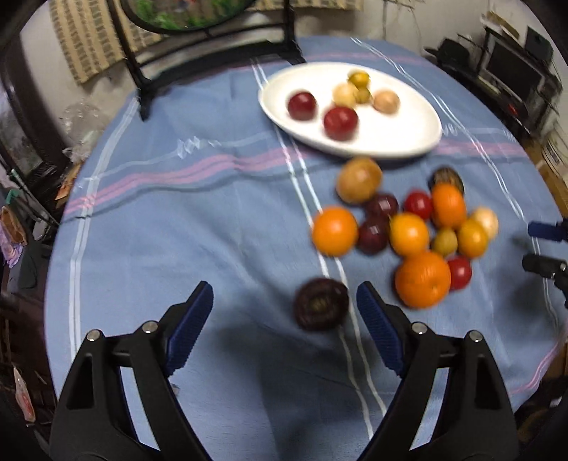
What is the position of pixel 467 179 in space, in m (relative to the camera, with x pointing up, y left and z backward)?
(0.059, -0.239, -0.204)

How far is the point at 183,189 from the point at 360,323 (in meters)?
0.218

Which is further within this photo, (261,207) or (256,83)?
(256,83)

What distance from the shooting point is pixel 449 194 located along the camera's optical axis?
15.7cm

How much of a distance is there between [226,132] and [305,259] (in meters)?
0.201

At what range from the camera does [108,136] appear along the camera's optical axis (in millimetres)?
308

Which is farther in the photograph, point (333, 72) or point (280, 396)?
point (333, 72)

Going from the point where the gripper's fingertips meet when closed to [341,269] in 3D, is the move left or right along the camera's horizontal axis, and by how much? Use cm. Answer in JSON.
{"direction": "right", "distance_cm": 4.8}

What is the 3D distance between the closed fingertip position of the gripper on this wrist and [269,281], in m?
0.042

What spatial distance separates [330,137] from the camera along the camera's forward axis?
0.235m

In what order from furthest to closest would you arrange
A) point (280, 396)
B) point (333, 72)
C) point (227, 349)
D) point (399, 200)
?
point (333, 72) → point (399, 200) → point (227, 349) → point (280, 396)

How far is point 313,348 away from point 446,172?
22.2 centimetres

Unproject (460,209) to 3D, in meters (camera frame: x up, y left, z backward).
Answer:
(0.014, -0.165, -0.153)

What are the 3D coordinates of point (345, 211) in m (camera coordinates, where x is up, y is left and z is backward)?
(0.010, -0.048, -0.166)

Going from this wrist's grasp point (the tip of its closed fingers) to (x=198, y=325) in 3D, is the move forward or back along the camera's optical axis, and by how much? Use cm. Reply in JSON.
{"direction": "back", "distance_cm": 4.3}

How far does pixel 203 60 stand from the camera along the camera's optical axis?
0.340 m

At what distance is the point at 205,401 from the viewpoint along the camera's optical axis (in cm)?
12.2

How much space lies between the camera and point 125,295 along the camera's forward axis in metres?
0.167

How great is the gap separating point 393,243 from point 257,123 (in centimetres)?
22.3

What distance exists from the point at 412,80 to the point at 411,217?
1.210 ft

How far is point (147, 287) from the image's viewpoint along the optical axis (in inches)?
6.73

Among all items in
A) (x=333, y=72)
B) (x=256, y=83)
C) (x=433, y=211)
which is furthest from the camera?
(x=256, y=83)

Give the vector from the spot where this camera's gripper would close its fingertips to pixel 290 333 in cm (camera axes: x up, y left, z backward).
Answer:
(-4.6, -0.5, -1.7)

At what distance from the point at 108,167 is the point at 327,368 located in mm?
386

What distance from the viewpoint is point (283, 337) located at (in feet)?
0.481

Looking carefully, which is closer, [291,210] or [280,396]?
[280,396]

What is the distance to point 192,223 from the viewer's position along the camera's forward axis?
19.8cm
